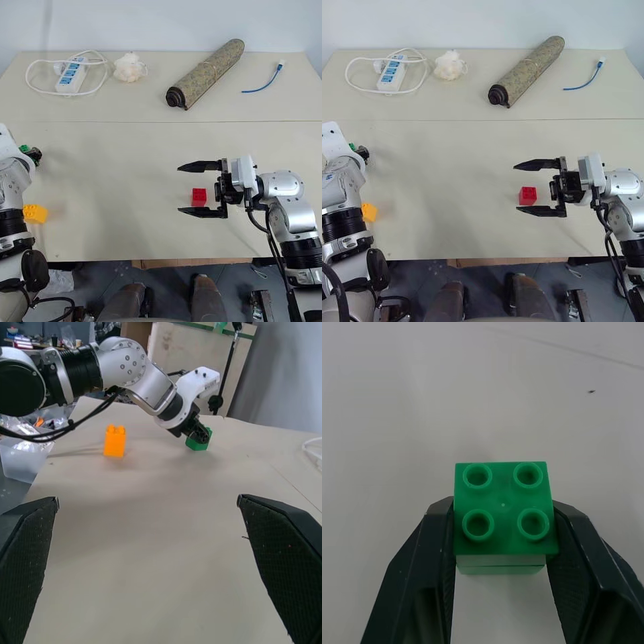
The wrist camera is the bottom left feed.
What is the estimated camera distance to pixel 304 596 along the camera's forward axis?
7.0 cm

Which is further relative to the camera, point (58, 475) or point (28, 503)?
point (58, 475)

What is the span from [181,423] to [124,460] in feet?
0.361

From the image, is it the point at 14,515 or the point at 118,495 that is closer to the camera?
the point at 14,515

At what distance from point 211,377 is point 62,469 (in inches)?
10.50

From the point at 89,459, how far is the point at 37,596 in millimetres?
322

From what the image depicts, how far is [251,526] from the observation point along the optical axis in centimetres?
9.9

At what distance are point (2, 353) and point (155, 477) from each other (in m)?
0.234

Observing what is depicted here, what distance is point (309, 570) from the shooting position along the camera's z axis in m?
0.069

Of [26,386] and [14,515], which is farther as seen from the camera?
[26,386]

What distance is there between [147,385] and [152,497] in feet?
0.511

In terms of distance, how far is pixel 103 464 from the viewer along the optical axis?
381 mm

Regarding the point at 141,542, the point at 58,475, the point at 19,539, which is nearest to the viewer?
the point at 19,539

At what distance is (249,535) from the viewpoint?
10.1 cm

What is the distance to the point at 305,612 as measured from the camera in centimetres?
7.0

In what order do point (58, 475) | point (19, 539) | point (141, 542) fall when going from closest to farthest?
point (19, 539) → point (141, 542) → point (58, 475)

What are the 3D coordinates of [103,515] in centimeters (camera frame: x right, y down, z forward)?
(-6.3, 3.4, 28.4)

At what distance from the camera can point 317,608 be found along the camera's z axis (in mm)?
66

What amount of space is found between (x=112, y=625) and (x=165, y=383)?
31.3 cm

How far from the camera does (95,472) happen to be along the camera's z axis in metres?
0.358

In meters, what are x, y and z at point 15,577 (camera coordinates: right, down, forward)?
(-0.037, 0.024, 0.063)

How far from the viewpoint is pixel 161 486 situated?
0.361m

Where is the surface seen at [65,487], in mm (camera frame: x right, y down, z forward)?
(-116, 5, 313)
